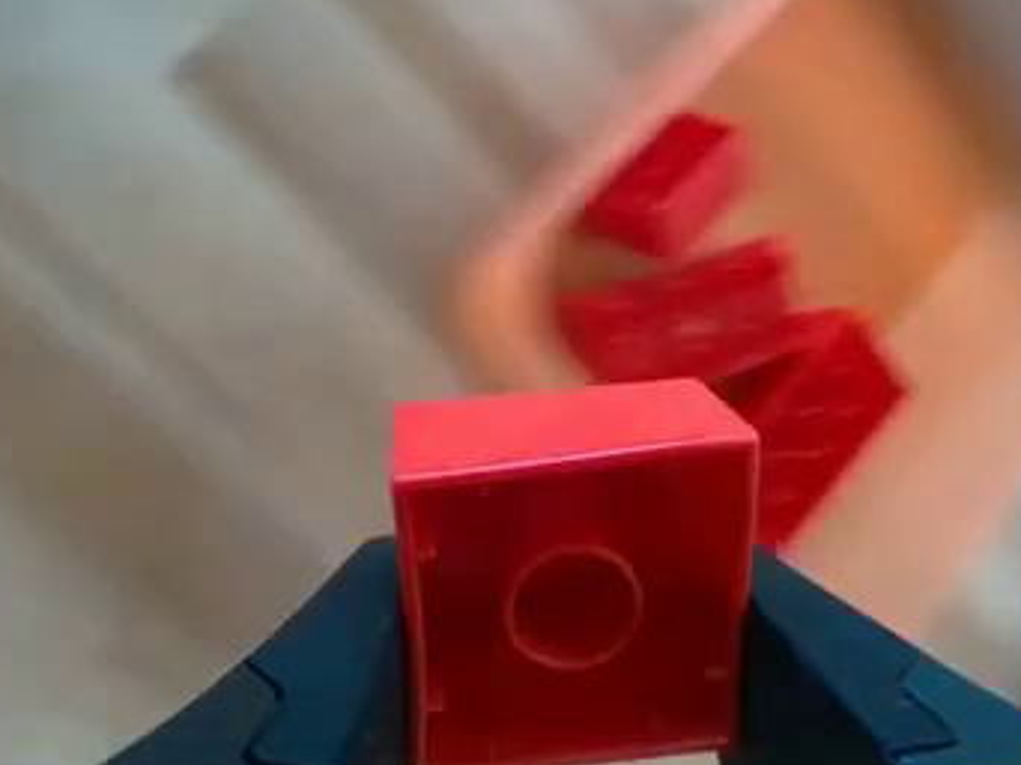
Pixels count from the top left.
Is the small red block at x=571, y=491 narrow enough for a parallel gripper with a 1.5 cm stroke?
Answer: nope
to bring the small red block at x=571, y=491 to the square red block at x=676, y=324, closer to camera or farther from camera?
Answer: farther
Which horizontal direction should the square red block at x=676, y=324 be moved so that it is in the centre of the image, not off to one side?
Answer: left
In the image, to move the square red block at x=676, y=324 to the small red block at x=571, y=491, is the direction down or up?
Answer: down
